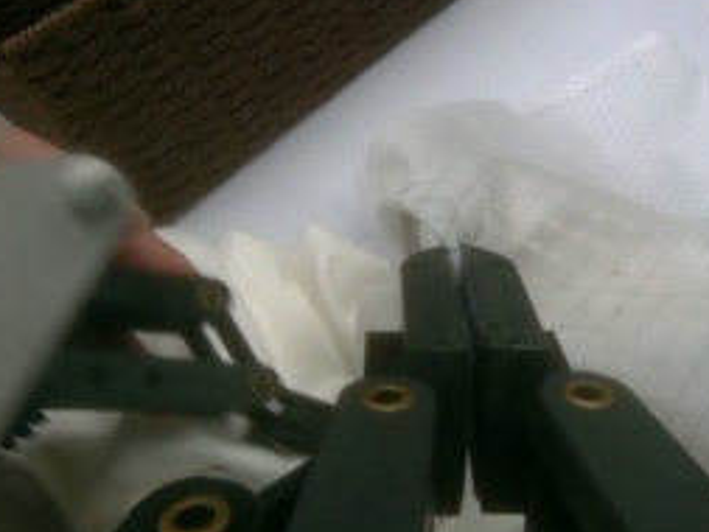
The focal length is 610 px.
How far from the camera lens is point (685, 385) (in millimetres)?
207

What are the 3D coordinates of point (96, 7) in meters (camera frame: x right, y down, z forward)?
(-0.104, -0.105, 0.251)

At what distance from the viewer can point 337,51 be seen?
1.155ft

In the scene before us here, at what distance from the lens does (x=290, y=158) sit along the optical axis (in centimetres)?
34.7

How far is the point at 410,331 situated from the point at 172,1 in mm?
242

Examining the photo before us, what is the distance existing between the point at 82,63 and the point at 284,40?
0.106 meters

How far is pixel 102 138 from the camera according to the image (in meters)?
0.281

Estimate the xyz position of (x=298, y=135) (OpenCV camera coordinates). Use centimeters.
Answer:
(-3.2, -7.6, 35.6)

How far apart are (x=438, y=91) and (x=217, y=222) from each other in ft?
0.484

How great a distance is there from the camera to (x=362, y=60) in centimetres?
36.8

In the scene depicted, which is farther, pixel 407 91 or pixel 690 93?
pixel 407 91

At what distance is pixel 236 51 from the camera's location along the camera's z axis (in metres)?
0.305

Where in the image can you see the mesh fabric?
(671,242)

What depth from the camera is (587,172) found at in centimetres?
29.3

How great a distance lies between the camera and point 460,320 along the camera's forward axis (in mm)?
85

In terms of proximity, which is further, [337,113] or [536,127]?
[337,113]

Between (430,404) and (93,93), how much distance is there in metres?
0.249

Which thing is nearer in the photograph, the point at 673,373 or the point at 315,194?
the point at 673,373
